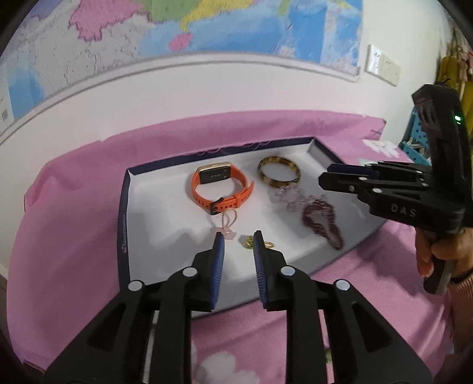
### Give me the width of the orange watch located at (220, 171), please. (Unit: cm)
My estimate is 6.7 centimetres.

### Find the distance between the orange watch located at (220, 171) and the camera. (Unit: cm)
About 22.4 centimetres from the camera.

